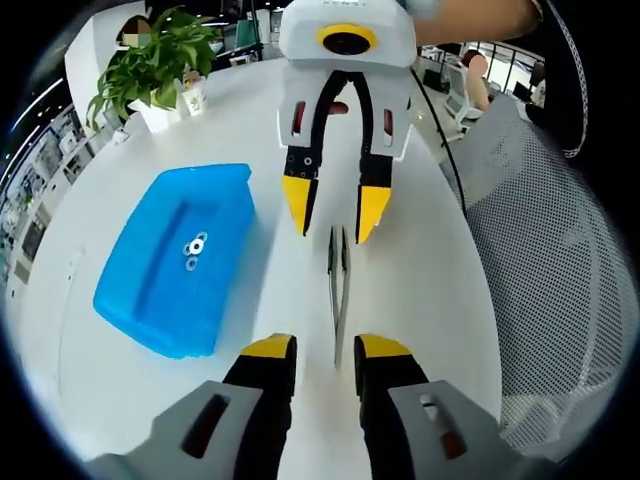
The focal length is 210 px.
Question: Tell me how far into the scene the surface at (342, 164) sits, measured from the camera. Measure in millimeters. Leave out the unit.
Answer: 258

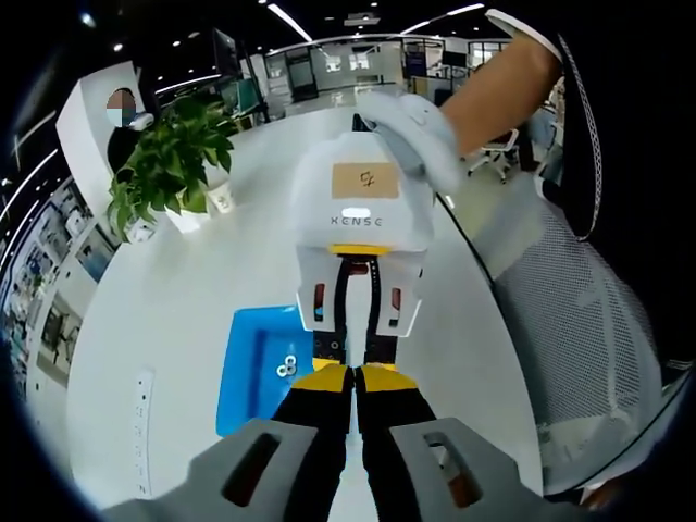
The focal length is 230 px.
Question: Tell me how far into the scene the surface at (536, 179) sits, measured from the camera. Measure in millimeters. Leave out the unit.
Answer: 226

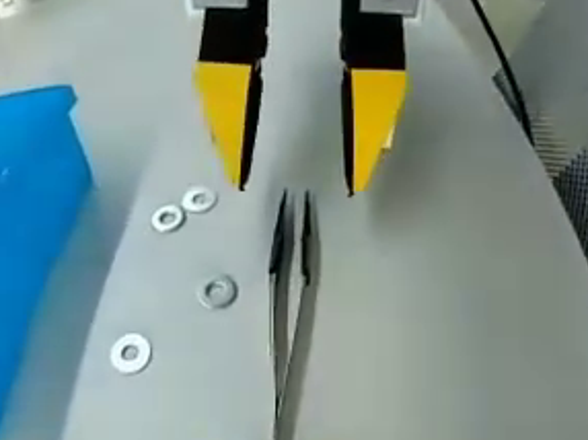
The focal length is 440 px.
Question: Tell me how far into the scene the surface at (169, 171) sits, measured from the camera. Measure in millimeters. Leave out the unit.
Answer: 210

